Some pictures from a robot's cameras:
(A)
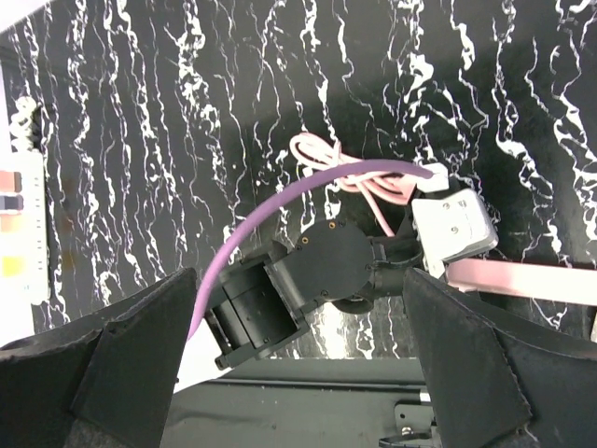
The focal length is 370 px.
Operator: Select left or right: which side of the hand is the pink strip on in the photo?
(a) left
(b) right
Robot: b
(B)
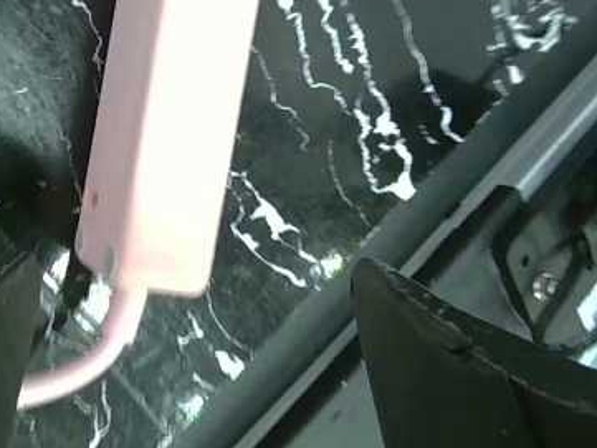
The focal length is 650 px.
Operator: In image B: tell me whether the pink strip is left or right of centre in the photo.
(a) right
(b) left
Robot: b
